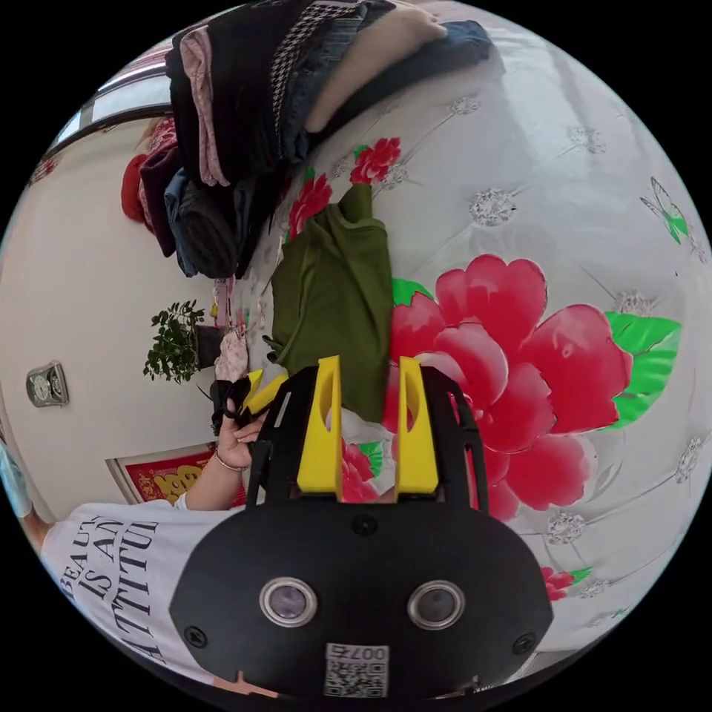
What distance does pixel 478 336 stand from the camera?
0.149m

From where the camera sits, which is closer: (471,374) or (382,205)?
(471,374)

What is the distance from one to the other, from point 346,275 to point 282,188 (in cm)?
45.9

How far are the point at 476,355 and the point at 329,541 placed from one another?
160 mm

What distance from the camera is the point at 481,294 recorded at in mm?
143

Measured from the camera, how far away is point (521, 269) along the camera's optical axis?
0.115 meters

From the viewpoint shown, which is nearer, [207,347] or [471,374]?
[471,374]

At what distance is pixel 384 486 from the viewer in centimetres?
24.4

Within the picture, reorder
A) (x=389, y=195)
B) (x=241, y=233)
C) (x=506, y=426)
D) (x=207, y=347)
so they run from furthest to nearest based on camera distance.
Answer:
(x=207, y=347) > (x=241, y=233) > (x=389, y=195) > (x=506, y=426)

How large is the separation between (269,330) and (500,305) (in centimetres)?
51.0

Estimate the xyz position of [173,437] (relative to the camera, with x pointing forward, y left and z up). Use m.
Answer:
(1.356, 1.588, -0.656)

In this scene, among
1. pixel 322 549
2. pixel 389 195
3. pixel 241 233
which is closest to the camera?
pixel 322 549

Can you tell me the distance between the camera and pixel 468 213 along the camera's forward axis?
0.452 ft

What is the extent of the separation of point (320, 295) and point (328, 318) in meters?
0.042

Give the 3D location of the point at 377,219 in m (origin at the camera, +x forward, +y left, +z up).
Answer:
(0.208, -0.028, 0.164)

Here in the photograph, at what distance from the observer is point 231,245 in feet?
1.854

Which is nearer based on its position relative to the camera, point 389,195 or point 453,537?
point 453,537

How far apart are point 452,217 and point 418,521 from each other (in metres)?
0.215

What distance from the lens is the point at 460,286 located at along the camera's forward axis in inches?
6.15

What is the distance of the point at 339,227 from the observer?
0.784 ft

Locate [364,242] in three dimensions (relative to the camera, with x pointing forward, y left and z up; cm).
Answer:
(21.4, -1.2, 13.5)

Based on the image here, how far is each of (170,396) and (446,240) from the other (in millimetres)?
1999

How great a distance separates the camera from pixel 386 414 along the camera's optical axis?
23.2cm
